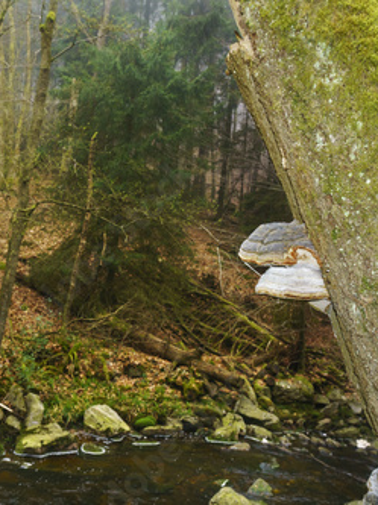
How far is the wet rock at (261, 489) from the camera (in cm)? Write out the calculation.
Edge pixels: (246, 491), (273, 491)
Physical size: about 35.3 cm
Size in the image = 273 - 246 = 27 px
Focal length: about 420 px
Distance from the camera = focal length * physical size / size in the image = 420 * 35.3 / 27 = 549.1 cm
